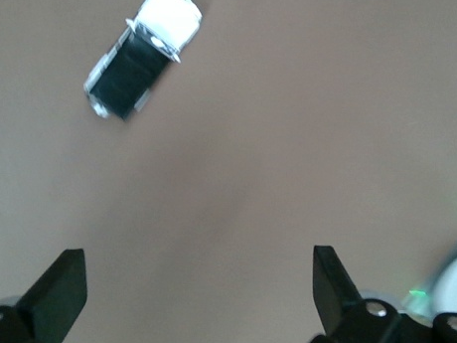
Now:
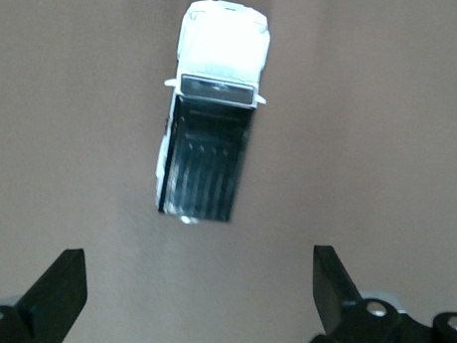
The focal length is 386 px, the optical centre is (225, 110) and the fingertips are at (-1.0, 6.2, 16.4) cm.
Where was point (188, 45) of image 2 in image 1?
[149, 6]
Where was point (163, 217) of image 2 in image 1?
[84, 101]
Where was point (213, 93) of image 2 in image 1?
[152, 41]
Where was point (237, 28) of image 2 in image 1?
[183, 10]
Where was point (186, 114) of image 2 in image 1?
[130, 44]
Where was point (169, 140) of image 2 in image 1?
[113, 56]
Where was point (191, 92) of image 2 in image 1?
[139, 34]
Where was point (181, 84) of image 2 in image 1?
[135, 26]
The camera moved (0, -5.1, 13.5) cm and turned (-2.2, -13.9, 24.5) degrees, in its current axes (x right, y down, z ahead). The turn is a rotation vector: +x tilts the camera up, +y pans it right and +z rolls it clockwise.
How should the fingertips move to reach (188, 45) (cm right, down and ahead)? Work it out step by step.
In image 1: (149, 6)
Lens distortion: small
Corrected for the turn = (149, 6) rotated by (2.2, 13.9, -24.5) degrees = (202, 14)
Parallax in y = 14 − 45 = -31 px
Pixels from centre = 14 − 110 = -96 px
Depth = (focal length × move down − pixels from centre × move ahead) ÷ parallax = (386 × (-5.1) − (-96) × 13.5) ÷ (-31) = (-1968.6 − (-1296)) ÷ (-31) = -672.6 ÷ (-31) = 21.7 cm
Right of the camera = (x − centre x) × depth ÷ focal length = (188 − 225) × 21.7 ÷ 386 = -2.1 cm
Down from the camera = (y − centre y) × depth ÷ focal length = (45 − 110) × 21.7 ÷ 386 = -3.7 cm
From the fingertips = (right, down, depth) − fingertips = (-2.1, -3.7, 21.7) − (-1.0, 6.2, 16.4) = (-1.1, -9.9, 5.3) cm
Would closing now pinch that exact spot? no
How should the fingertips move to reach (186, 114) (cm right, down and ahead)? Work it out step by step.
In image 1: (130, 44)
Lens distortion: small
Corrected for the turn = (130, 44) rotated by (2.2, 13.9, -24.5) degrees = (201, 56)
Parallax in y = 56 − 114 = -58 px
Pixels from centre = 56 − 110 = -54 px
Depth = (focal length × move down − pixels from centre × move ahead) ÷ parallax = (386 × (-5.1) − (-54) × 13.5) ÷ (-58) = (-1968.6 − (-729)) ÷ (-58) = -1239.6 ÷ (-58) = 21.4 cm
Right of the camera = (x − centre x) × depth ÷ focal length = (186 − 225) × 21.4 ÷ 386 = -2.2 cm
Down from the camera = (y − centre y) × depth ÷ focal length = (114 − 110) × 21.4 ÷ 386 = 0.2 cm
From the fingertips = (right, down, depth) − fingertips = (-2.2, 0.2, 21.4) − (-1.0, 6.2, 16.4) = (-1.2, -6.0, 5.0) cm
Would closing now pinch that exact spot? no
